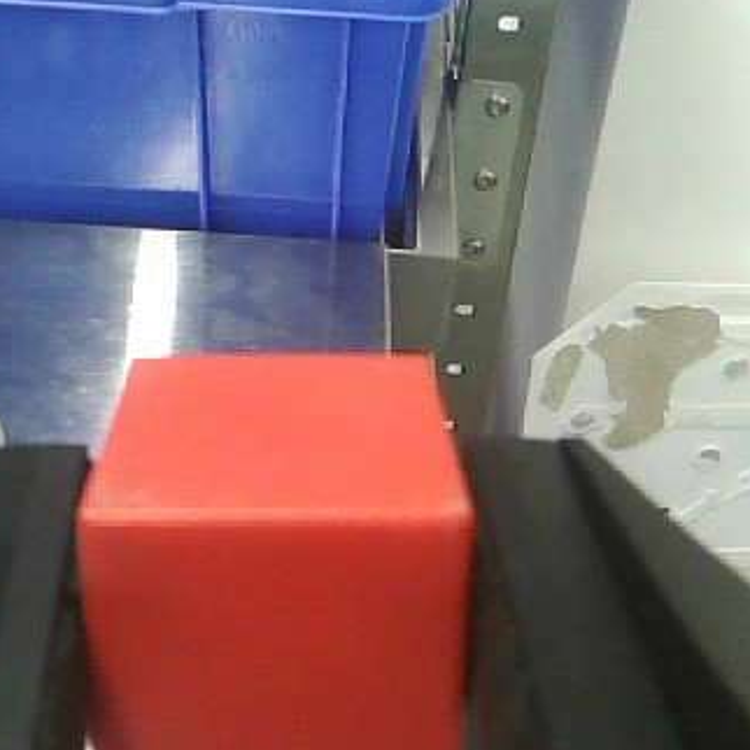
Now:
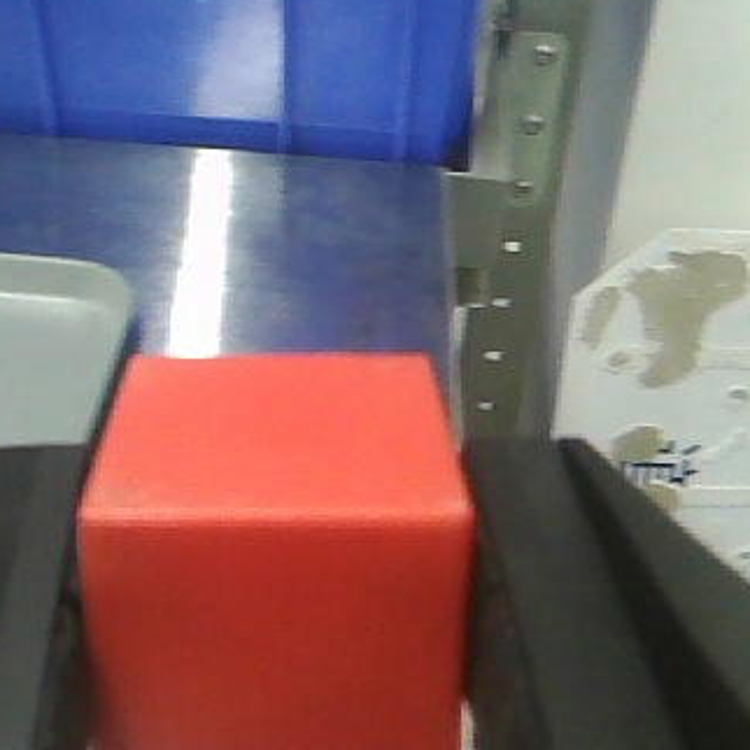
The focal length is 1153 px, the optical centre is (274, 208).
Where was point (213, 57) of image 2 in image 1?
[120, 125]
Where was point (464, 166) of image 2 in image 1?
[407, 241]
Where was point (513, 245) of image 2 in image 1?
[465, 308]
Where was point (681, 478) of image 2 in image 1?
hidden
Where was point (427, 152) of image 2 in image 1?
[365, 226]
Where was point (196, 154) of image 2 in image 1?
[102, 234]
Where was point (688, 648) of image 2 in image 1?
on the gripper
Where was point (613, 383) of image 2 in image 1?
hidden
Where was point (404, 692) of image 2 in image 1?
moved
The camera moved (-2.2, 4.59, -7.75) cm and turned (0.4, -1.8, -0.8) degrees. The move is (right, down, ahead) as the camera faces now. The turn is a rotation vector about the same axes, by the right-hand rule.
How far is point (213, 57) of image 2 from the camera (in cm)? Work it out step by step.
Match in image 1: (120, 125)
Lens distortion: small
Without the rotation = (120, 125) rotated by (-0.4, 1.8, 0.8) degrees = (158, 131)
Disparity in y = 131 - 57 = 74 px
Pixels from centre = 131 - 208 = -77 px
Depth = (focal length × move down - pixels from centre × move ahead) / disparity = (1153 × 4.59 - (-77) × (-7.75)) / 74 = (5292.27 - 596.75) / 74 = 4695.52 / 74 = 63.5 cm
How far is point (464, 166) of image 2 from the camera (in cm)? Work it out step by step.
Match in image 1: (407, 241)
Lens distortion: small
Without the rotation = (407, 241) rotated by (-0.4, 1.8, 0.8) degrees = (443, 251)
Disparity in y = 251 - 166 = 85 px
Pixels from centre = 251 - 208 = 43 px
Depth = (focal length × move down - pixels from centre × move ahead) / disparity = (1153 × 4.59 - 43 × (-7.75)) / 85 = (5292.27 - (-333.25)) / 85 = 5625.52 / 85 = 66.2 cm
